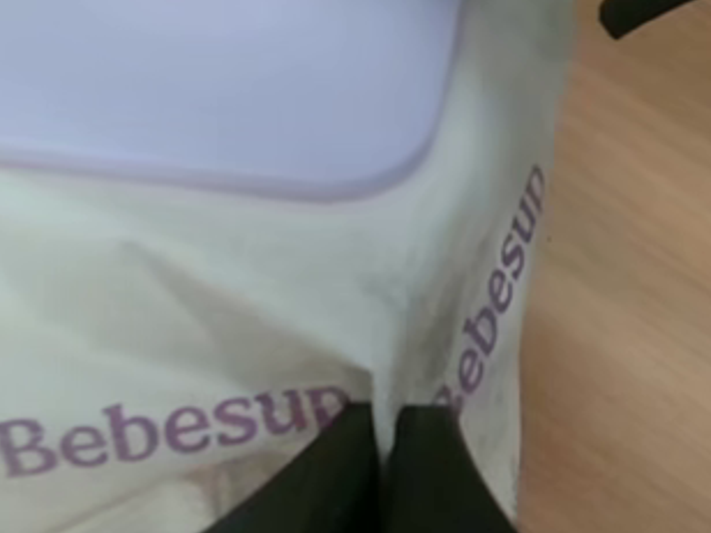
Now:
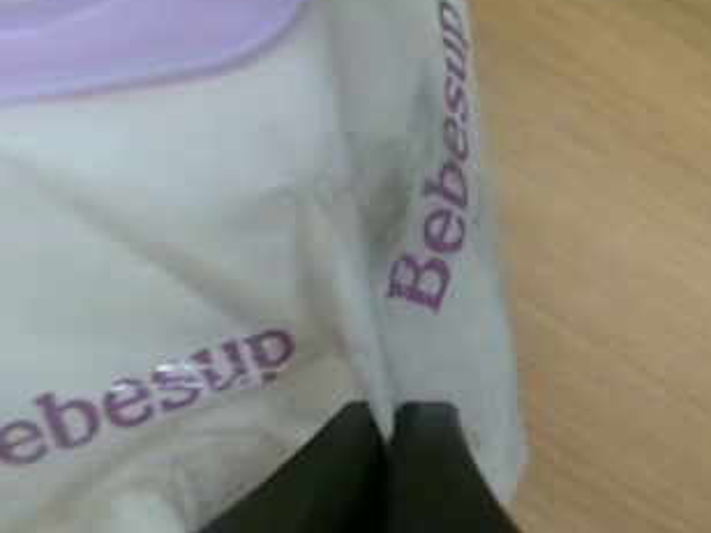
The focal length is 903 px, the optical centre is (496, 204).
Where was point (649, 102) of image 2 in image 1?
[663, 220]
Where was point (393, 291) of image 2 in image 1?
hidden
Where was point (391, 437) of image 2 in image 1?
on the gripper
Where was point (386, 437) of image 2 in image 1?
on the gripper
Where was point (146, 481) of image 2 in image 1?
out of view
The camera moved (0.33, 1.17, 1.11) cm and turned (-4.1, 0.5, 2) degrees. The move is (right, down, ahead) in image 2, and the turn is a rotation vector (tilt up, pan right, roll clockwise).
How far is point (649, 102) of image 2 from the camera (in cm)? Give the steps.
In image 1: (663, 220)
Lens distortion: small
With the camera's turn undone = (663, 220) rotated by (4.1, -0.5, -2) degrees = (654, 150)
Parallax in y = 150 − 102 = 48 px
Pixels from centre = 150 − 204 = -54 px
Depth = (focal length × move down − pixels from centre × move ahead) / parallax = (903 × 1.17 − (-54) × 1.11) / 48 = (1056.51 − (-59.94)) / 48 = 1116.45 / 48 = 23.3 cm
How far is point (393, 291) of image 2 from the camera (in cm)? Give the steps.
In image 1: hidden, so can't triangulate
Depth by eye ≈ 13.9 cm
